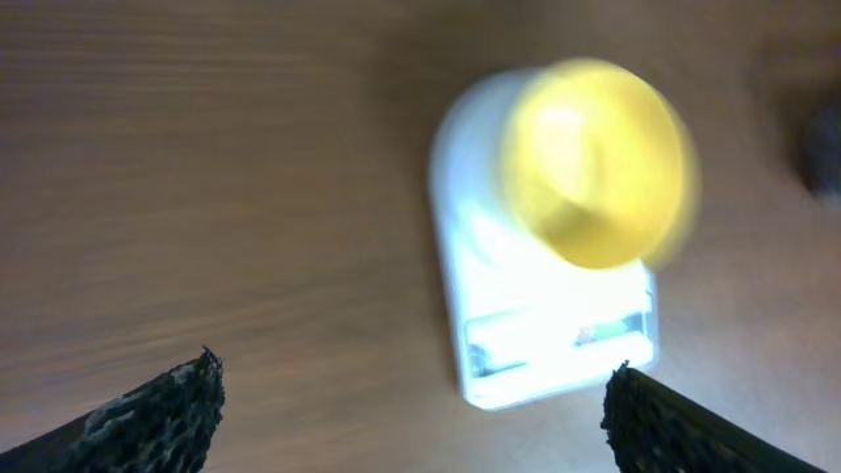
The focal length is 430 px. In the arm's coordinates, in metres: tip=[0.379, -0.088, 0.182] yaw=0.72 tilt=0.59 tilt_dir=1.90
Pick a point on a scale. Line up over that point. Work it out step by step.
Scale: at (553, 319)
Going straight down, the gripper lands at: (346, 311)
Error right in the image ~ 0.142 m
Error up in the image ~ -0.006 m
Image right, in the arm's axes = (cos(yaw), sin(yaw)) = (cos(0.72), sin(0.72)) = (0.752, 0.659)
Image up, in the arm's axes = (-sin(yaw), cos(yaw)) = (-0.659, 0.752)
Move = error right * image right + error up * image up = 0.142 * (0.752, 0.659) + (-0.006) * (-0.659, 0.752) = (0.111, 0.089) m
New position = tip + move = (0.379, -0.088) + (0.111, 0.089) = (0.490, 0.001) m
Distance to move = sqrt(0.111**2 + 0.089**2) = 0.142 m
Lined up before moving (within 0.02 m)? 0.142 >= 0.02, so no
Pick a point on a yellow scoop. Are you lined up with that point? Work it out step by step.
Yellow scoop: at (599, 188)
Going straight down, the gripper lands at: (346, 311)
Error right in the image ~ 0.162 m
Error up in the image ~ 0.084 m
Image right, in the arm's axes = (cos(yaw), sin(yaw)) = (cos(0.72), sin(0.72)) = (0.752, 0.659)
Image up, in the arm's axes = (-sin(yaw), cos(yaw)) = (-0.659, 0.752)
Move = error right * image right + error up * image up = 0.162 * (0.752, 0.659) + 0.084 * (-0.659, 0.752) = (0.066, 0.170) m
New position = tip + move = (0.379, -0.088) + (0.066, 0.170) = (0.445, 0.082) m
Distance to move = sqrt(0.066**2 + 0.170**2) = 0.182 m
Lined up (within 0.02 m)? 0.182 >= 0.02, so no
